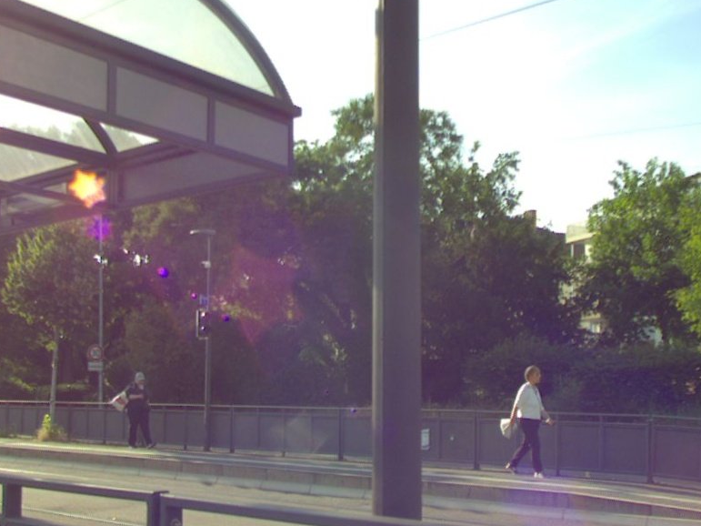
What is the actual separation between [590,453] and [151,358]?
20.1 metres

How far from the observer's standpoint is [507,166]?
43.5m

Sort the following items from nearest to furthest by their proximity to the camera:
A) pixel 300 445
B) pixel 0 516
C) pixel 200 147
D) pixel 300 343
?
1. pixel 200 147
2. pixel 0 516
3. pixel 300 445
4. pixel 300 343

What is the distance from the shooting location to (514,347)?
2853 centimetres

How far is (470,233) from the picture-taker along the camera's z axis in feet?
115

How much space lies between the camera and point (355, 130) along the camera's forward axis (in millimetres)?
1957

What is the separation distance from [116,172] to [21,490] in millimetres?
9822

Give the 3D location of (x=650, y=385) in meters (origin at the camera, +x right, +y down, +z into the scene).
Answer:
(7.75, 3.11, 24.02)

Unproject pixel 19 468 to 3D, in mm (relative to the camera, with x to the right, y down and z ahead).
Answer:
(-6724, 4013, 17672)

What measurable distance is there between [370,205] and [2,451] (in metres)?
18.6

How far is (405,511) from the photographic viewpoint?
11.7 meters

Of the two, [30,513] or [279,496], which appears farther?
[279,496]

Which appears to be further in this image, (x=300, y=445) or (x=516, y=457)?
(x=300, y=445)

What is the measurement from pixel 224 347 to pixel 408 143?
3132 cm

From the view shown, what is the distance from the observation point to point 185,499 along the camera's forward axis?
503 inches

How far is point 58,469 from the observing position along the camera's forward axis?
17.0 meters

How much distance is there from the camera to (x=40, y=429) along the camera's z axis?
21.5 m

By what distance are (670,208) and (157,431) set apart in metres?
20.0

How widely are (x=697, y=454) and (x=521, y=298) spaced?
1929 cm

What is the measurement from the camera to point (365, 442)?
1631 cm

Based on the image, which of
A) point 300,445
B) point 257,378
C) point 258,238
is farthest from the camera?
point 257,378

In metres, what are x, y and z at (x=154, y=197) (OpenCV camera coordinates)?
(-1.10, -0.35, 5.05)

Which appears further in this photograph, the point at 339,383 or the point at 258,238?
the point at 339,383
